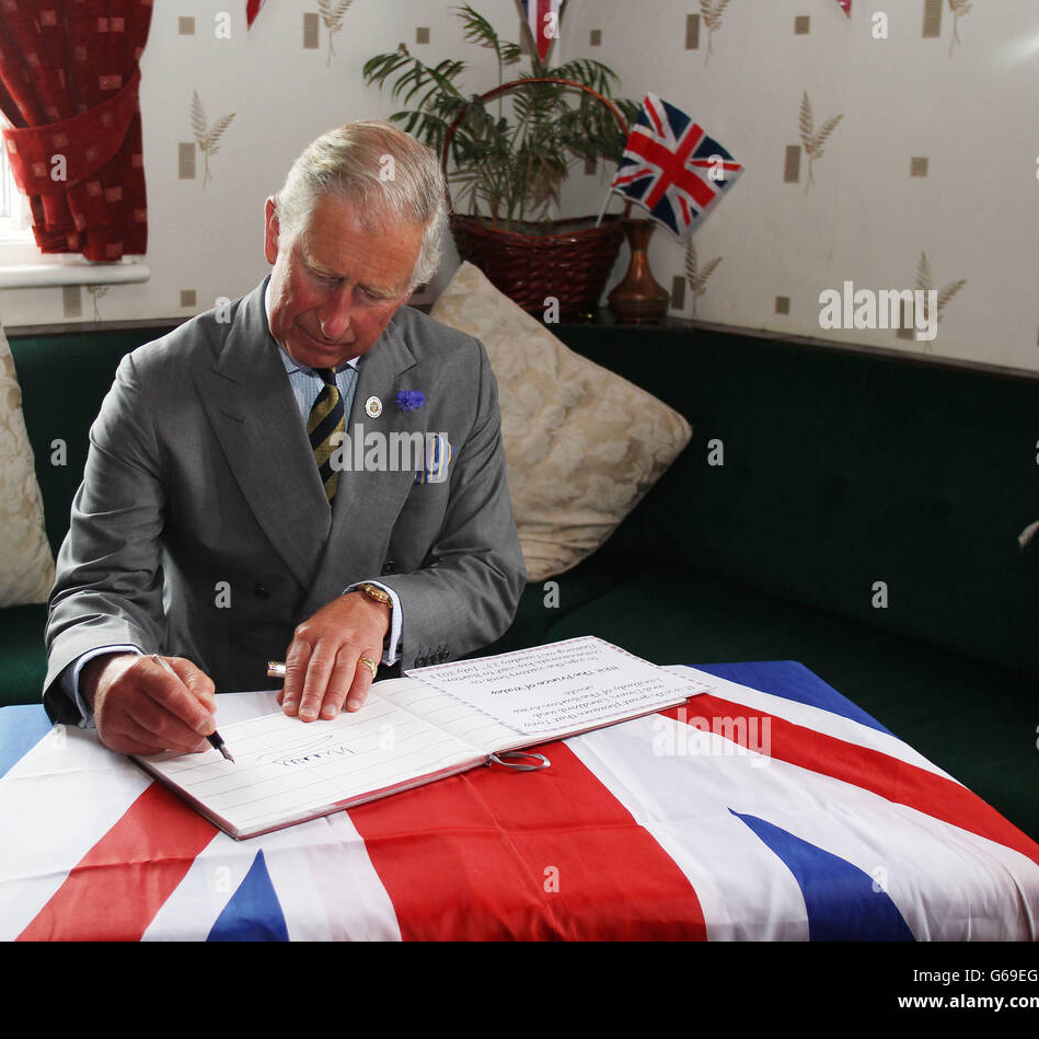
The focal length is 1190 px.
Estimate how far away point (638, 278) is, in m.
3.00
